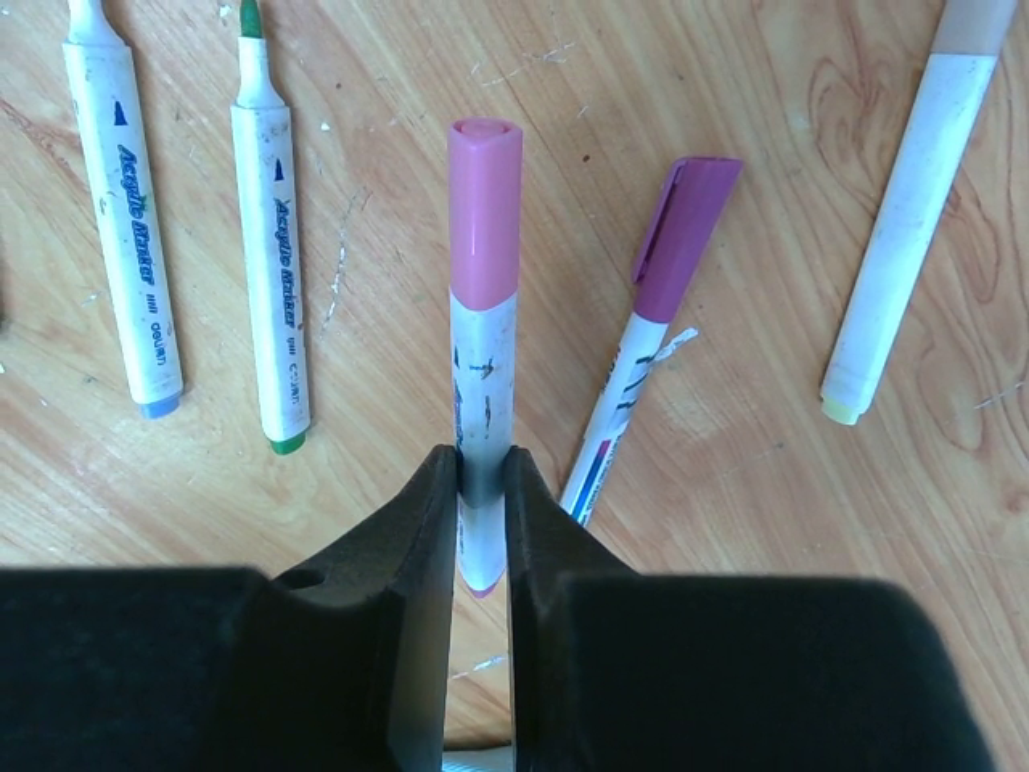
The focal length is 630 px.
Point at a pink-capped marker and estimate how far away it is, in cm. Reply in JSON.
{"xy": [484, 145], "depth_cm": 9.4}
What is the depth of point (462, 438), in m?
0.134
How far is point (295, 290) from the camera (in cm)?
15.8
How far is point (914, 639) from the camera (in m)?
0.032
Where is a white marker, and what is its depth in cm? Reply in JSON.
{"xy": [98, 57], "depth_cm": 12.9}
